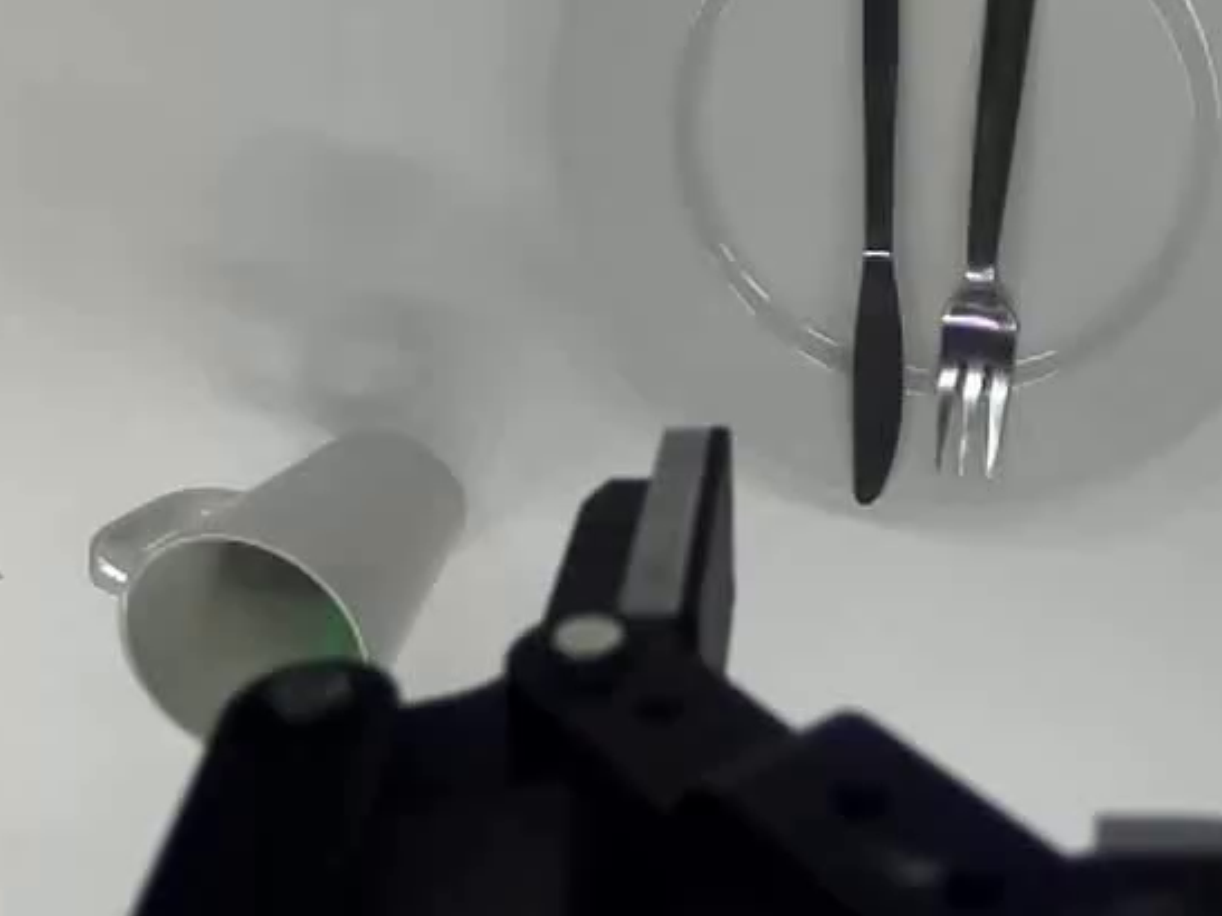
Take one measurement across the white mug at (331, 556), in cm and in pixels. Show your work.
Physical size ≈ 12.4 cm
Edge pixels: (120, 641), (465, 503)
Size in the image = √((465 − 120)² + (641 − 503)²) = 372 px
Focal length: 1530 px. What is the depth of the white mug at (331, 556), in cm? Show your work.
Distance = focal length × physical size ÷ size in the image = 1530 × 12.4 ÷ 372 = 51.0 cm
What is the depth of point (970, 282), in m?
0.51
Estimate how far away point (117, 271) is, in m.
0.58
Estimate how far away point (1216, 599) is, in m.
0.55
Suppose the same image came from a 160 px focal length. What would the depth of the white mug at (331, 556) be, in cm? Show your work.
Distance = focal length × physical size ÷ size in the image = 160 × 12.4 ÷ 372 = 5.3 cm
